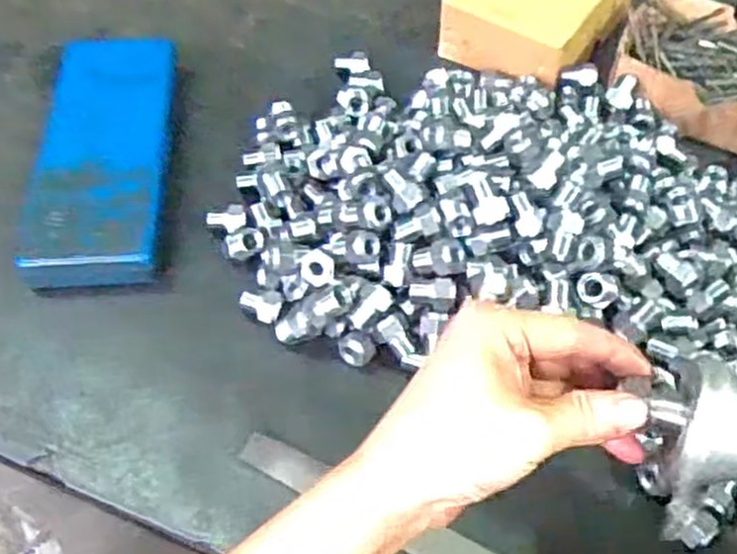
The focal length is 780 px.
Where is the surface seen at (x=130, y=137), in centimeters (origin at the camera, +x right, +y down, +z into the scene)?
(-17.8, -10.5, 59.4)

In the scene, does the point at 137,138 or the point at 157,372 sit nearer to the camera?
the point at 157,372

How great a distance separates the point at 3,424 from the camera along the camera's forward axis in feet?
1.60

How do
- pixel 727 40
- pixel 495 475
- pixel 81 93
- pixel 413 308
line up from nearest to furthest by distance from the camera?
pixel 495 475 → pixel 413 308 → pixel 81 93 → pixel 727 40

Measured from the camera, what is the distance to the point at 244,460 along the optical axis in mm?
475

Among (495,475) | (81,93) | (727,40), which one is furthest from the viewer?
(727,40)

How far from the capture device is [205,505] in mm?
467

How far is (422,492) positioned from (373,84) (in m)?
0.46

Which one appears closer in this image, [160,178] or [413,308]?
[413,308]

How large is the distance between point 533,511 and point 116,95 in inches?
17.29

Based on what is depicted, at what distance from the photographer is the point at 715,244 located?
1.783 feet

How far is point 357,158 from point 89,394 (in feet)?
0.77

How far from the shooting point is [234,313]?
1.722ft

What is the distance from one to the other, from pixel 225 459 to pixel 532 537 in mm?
188

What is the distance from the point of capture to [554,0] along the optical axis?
0.67 m

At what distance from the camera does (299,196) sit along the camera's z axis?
1.919ft

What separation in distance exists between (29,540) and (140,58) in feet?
1.25

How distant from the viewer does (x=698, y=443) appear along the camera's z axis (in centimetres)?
29.2

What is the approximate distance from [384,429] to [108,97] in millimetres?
424

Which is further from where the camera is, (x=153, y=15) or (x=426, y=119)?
(x=153, y=15)

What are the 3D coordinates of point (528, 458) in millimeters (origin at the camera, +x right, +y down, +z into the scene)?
(61, 69, 291)

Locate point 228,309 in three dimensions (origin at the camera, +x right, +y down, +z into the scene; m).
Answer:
(-0.094, 0.022, 0.528)

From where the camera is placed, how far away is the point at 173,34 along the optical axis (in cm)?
72.0
